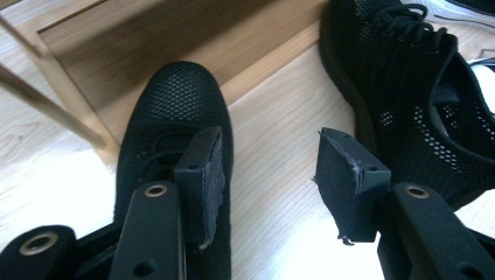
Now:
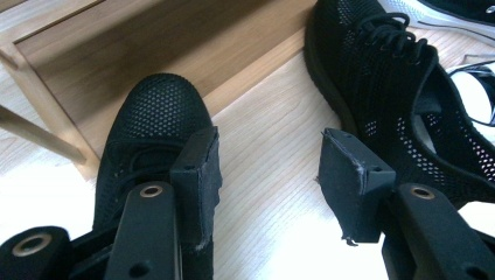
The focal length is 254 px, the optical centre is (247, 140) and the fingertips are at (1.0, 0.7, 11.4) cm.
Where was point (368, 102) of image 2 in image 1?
[384, 92]
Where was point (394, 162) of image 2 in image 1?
[409, 151]
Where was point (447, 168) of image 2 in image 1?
[466, 155]
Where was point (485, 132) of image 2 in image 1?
out of view
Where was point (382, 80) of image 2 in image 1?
[399, 70]
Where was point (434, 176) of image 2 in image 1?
[451, 164]
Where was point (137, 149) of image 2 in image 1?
[158, 133]
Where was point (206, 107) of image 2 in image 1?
[222, 96]
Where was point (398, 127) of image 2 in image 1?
[416, 116]
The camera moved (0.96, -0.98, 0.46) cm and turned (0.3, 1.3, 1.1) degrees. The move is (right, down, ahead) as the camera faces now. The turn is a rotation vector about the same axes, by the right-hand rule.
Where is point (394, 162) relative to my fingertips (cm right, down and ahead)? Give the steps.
Match in image 1: (409, 151)
Lens distortion: small
With the camera's turn undone = (409, 151) rotated by (-0.3, -1.3, -1.1) degrees = (401, 149)
Shift in y = 149 - 162 = -13 px
Pixels from centre = 149 - 140 = 9 px
Depth = (focal length * move down - pixels from centre * move ahead) / shift = (254 * (-0.98) - 9 * 0.46) / (-13) = (-248.92 - 4.14) / (-13) = -253.06 / (-13) = 19.5 cm
Right of the camera = (x - centre x) * depth / focal length = (394 - 247) * 19.5 / 254 = 11.3 cm
Down from the camera = (y - centre y) * depth / focal length = (162 - 140) * 19.5 / 254 = 1.7 cm
Offset = (right, down, depth) - fingertips = (11.3, 1.7, 19.5) - (1.0, 0.7, 11.4) = (10.3, 1.0, 8.1) cm
Is that point where the fingertips would close? no
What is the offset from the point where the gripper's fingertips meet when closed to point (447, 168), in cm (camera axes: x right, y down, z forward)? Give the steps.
Match in image 1: (466, 155)
Lens distortion: small
With the camera's turn undone = (466, 155) rotated by (-0.3, -1.3, -1.1) degrees = (456, 152)
Shift in y = 152 - 168 = -16 px
Pixels from centre = 152 - 140 = 12 px
Depth = (focal length * move down - pixels from centre * move ahead) / shift = (254 * (-0.98) - 12 * 0.46) / (-16) = (-248.92 - 5.52) / (-16) = -254.44 / (-16) = 15.9 cm
Right of the camera ~ 12.7 cm
Down from the camera ~ 1.8 cm
Offset = (right, down, depth) - fingertips = (12.7, 1.8, 15.9) - (1.0, 0.7, 11.4) = (11.7, 1.1, 4.5) cm
Is that point where the fingertips would close? no
